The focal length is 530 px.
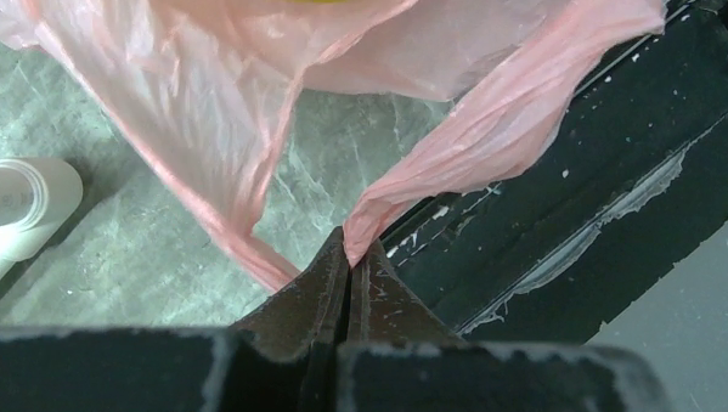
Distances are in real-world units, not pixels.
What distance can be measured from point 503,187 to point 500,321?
77 mm

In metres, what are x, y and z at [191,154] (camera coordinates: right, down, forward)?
(-0.050, -0.015, 0.152)

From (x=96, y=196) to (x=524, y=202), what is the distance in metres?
0.23

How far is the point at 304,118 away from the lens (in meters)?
0.28

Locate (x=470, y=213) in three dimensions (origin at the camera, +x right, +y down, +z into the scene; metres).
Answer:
(0.061, 0.004, 0.297)

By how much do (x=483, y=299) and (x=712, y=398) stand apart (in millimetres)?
161

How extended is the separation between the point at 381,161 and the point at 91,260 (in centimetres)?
16.5

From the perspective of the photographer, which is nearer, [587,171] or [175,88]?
[175,88]

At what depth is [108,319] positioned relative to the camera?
0.954 ft

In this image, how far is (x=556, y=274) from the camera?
30.1 cm

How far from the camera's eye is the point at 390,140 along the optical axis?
11.37 inches

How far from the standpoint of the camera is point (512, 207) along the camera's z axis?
0.30m

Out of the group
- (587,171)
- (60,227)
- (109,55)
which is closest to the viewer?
(109,55)

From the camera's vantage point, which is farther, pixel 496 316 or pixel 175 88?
pixel 496 316

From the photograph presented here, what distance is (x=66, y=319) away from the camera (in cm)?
28.9

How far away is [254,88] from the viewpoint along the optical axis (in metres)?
0.15

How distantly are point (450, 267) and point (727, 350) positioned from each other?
182 mm

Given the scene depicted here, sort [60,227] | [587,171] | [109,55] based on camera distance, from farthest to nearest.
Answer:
[587,171]
[60,227]
[109,55]

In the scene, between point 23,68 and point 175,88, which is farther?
point 23,68

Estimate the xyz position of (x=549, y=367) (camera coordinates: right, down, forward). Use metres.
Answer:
(0.012, 0.010, 0.033)

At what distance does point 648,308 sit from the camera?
1.010 feet

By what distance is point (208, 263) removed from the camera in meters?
0.29
